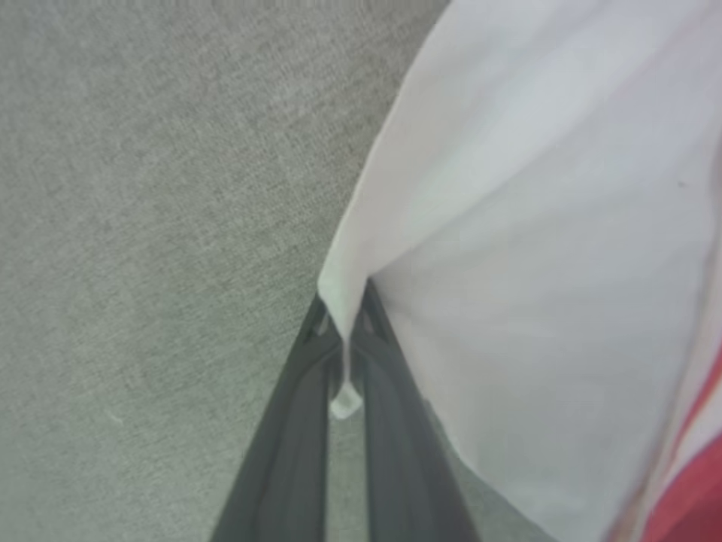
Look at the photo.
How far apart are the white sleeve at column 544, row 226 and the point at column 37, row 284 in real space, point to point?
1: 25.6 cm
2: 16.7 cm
2
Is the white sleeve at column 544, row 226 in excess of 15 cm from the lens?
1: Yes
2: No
2
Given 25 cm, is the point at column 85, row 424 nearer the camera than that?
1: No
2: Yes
2
